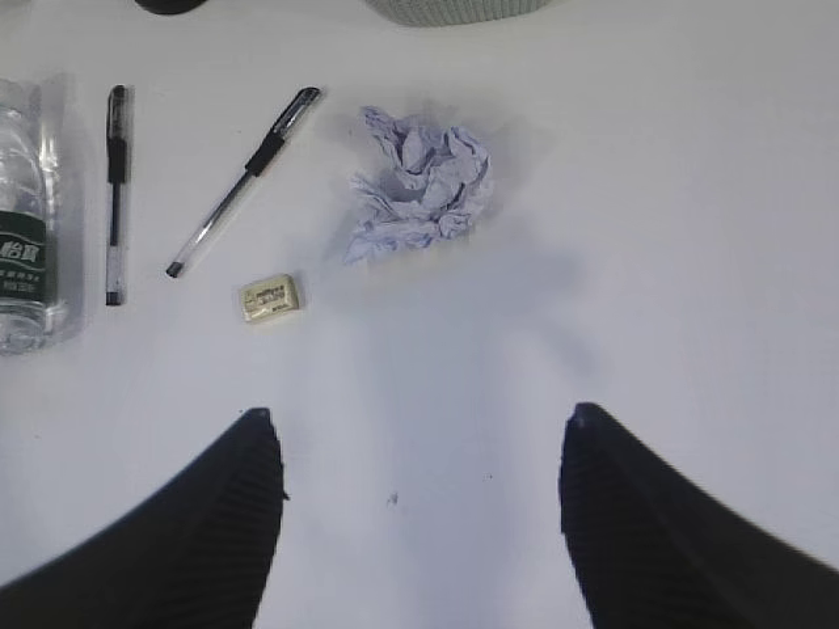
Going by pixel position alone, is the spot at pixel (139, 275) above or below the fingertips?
above
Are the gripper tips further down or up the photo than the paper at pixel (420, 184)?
down
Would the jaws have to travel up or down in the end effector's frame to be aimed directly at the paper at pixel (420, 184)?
down
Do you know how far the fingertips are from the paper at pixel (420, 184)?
around 0.263 m
